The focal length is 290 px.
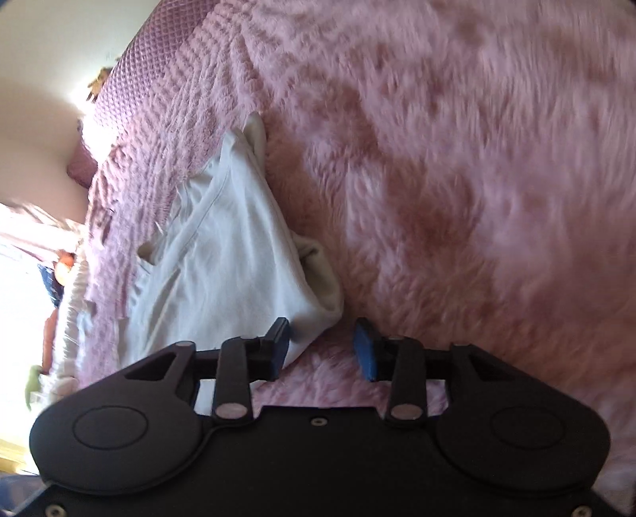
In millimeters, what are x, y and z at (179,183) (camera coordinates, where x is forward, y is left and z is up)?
(520, 276, 145)

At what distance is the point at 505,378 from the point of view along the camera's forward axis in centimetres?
6.6

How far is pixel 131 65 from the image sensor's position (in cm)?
137.9

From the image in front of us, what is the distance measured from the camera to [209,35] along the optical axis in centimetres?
117.0

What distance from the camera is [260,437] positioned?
4.9cm

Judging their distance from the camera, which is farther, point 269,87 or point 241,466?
point 269,87

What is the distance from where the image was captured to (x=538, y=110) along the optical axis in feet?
0.350

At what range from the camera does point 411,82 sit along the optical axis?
0.175 m

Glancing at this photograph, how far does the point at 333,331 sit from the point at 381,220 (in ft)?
0.230

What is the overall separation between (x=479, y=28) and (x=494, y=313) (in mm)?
194

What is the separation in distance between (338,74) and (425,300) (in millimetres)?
224

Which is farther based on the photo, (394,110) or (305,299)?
(394,110)

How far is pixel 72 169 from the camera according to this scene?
1697 millimetres

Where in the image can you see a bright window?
(24, 239)

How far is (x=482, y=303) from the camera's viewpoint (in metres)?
0.116

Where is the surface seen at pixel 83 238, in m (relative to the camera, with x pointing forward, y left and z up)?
(1.500, 1.583, 0.124)

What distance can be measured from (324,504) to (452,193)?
150 millimetres

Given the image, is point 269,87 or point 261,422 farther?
point 269,87
